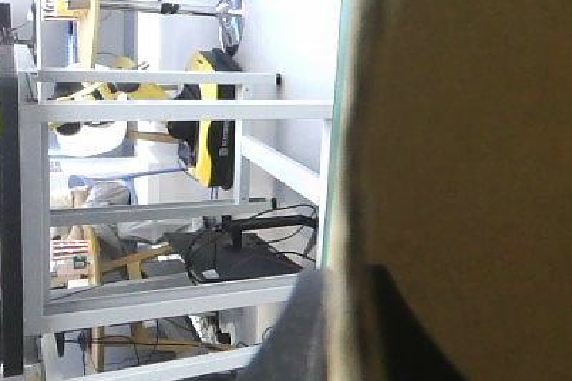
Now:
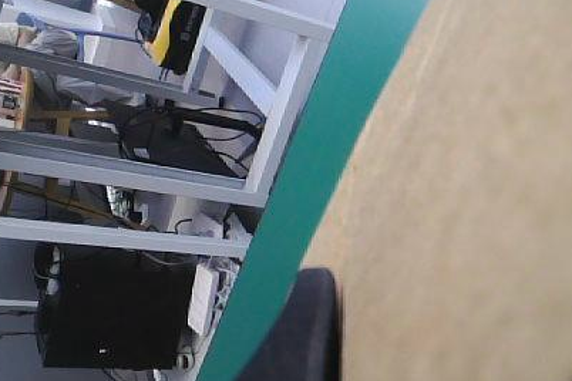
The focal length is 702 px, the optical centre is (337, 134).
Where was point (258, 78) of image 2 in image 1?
[300, 171]
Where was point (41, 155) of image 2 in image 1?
[121, 303]
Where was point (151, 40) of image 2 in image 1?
[194, 165]
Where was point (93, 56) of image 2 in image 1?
[146, 195]
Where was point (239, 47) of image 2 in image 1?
[275, 147]
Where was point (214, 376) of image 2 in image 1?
out of view
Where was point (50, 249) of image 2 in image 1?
out of view
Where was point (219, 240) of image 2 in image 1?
hidden
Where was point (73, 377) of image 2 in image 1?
out of view
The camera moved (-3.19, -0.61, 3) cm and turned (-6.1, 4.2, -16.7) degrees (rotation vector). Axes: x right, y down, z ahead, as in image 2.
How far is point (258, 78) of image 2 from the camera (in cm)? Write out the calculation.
In image 1: (300, 171)
Lens distortion: small
Corrected for the turn = (300, 171) rotated by (6.1, -4.2, 16.7) degrees = (250, 77)
Disparity in x = 250 - 258 = -8 px, too small to triangulate
Depth by eye ~ 248.9 cm
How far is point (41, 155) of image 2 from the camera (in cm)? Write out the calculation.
In image 1: (121, 303)
Lens distortion: small
Corrected for the turn = (121, 303) rotated by (6.1, -4.2, 16.7) degrees = (38, 153)
Disparity in x = 38 - 41 = -3 px, too small to triangulate
Depth by eye ~ 197.2 cm
